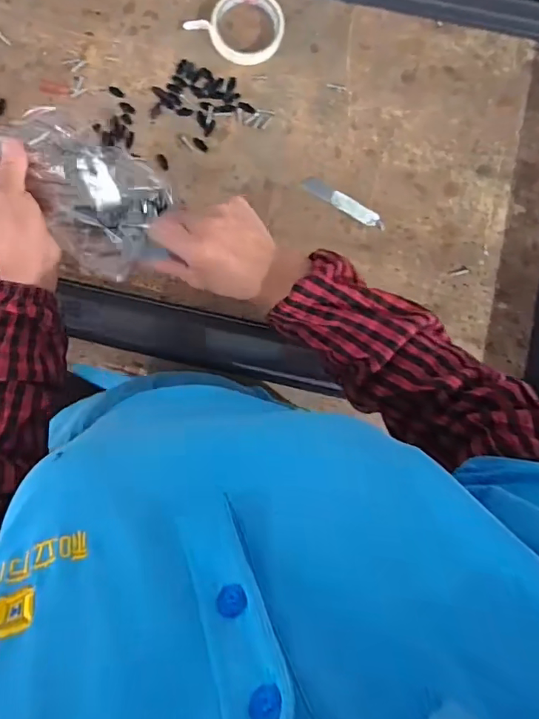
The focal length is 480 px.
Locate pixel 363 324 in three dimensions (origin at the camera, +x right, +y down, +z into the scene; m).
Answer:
(0.070, -0.036, 0.428)

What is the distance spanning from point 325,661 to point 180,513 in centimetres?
8.8

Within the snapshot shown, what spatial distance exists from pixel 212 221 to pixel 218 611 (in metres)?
0.29

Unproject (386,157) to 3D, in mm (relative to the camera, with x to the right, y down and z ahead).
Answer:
(144, -268, 633)

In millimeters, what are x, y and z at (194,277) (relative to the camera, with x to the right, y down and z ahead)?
(-72, -79, 430)

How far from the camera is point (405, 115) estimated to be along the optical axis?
622 mm

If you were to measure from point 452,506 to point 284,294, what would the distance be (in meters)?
0.20

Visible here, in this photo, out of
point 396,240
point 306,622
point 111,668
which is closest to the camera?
point 111,668

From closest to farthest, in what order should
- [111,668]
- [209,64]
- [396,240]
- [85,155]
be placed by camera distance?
[111,668] < [85,155] < [209,64] < [396,240]

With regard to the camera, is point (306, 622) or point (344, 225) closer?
point (306, 622)

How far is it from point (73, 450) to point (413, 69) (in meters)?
0.62

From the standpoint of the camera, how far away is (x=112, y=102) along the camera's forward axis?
53.6 cm

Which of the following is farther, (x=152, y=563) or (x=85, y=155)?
(x=85, y=155)

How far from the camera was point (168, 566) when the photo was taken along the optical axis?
24.2cm

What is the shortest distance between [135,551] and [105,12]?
61.8 cm

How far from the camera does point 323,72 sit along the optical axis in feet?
1.95

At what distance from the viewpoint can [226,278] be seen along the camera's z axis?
428 mm

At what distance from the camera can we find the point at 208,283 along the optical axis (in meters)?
0.43

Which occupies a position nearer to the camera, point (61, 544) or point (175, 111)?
point (61, 544)

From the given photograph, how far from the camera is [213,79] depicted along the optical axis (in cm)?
56.3

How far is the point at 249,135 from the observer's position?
1.921 ft

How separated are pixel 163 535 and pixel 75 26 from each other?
1.993ft

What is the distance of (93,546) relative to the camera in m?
0.24
